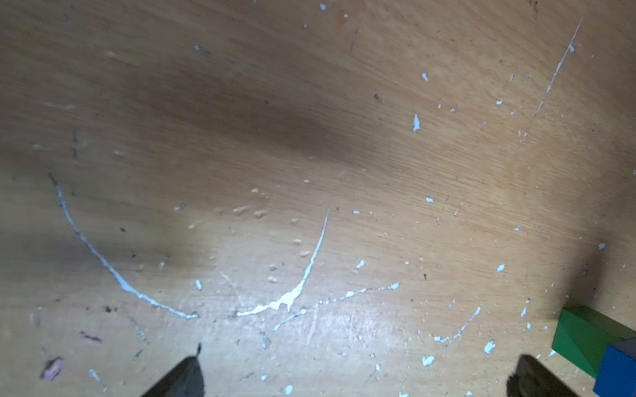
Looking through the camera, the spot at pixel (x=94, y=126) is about 115 millimeters away.
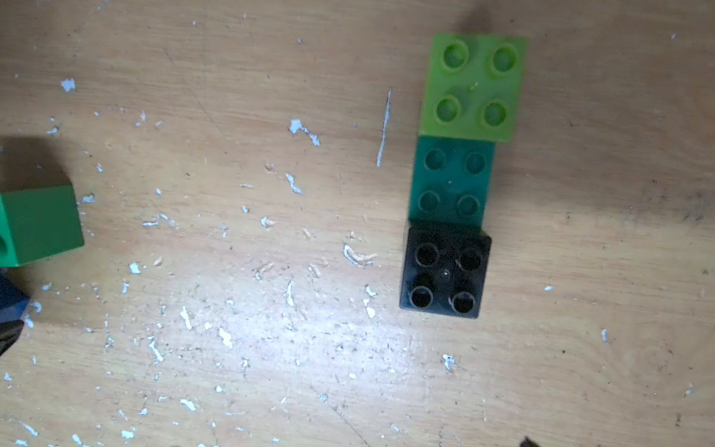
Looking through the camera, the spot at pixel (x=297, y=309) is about 192 millimeters away.
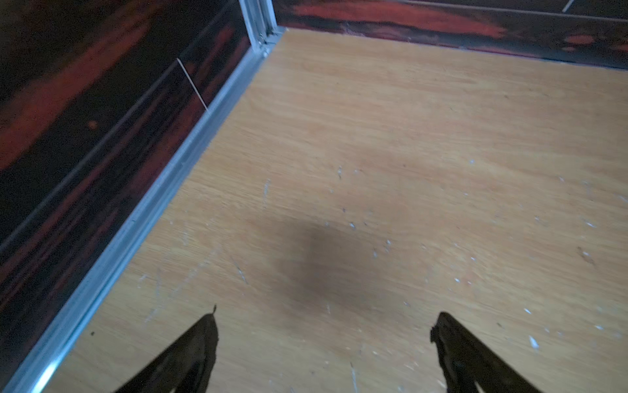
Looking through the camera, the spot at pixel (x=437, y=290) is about 193 millimeters away.
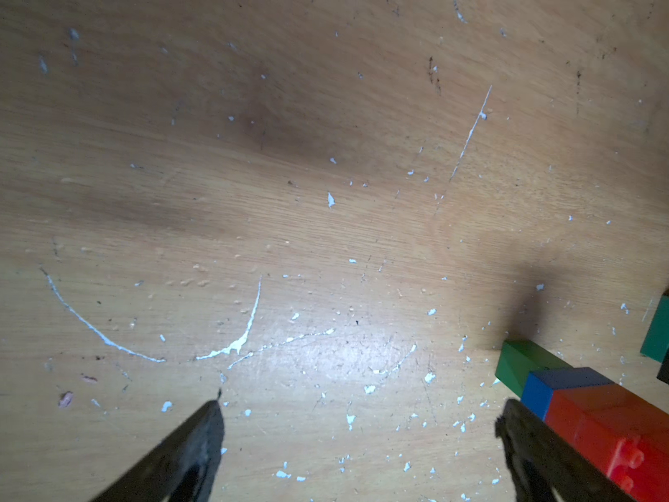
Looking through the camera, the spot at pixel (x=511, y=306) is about 221 millimeters away.
